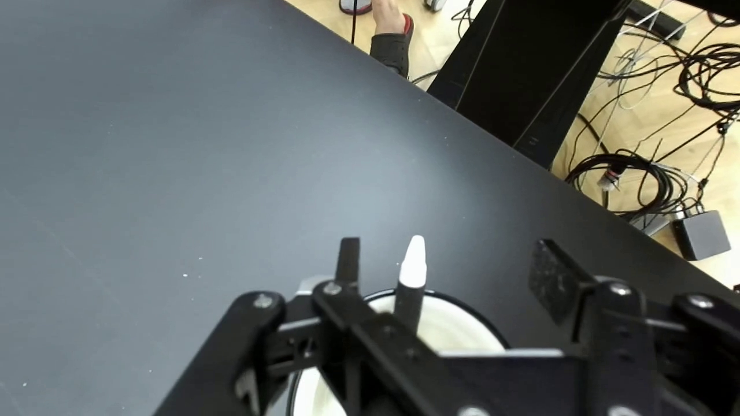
### Measured from the camera, is the pen at (412, 283) farther than the spot at pixel (716, 100)?
A. Yes
B. No
B. No

### If I'm looking through this camera, how far away is the spot at pixel (188, 231)?
A. 11 in
B. 21 in
C. 5 in
A. 11 in

### In the actual world, the pen at (412, 283) is how far from the spot at pixel (562, 264)?
A. 2 in
B. 1 in
A. 2 in

### Identify whichever of the spot at pixel (290, 278) and the spot at pixel (383, 314) lies farther from the camera.
A. the spot at pixel (383, 314)
B. the spot at pixel (290, 278)
B. the spot at pixel (290, 278)

### How much distance separates the camera from the spot at pixel (679, 215)?
A. 65 in
B. 132 in
C. 45 in
D. 92 in
C. 45 in

### How far from the camera would you say the spot at pixel (346, 148) is?
A. 35 in
B. 12 in
C. 21 in
B. 12 in

### What depth does the camera see the spot at pixel (562, 264) at?
A. 22 in
B. 3 in
C. 6 in
D. 11 in
C. 6 in

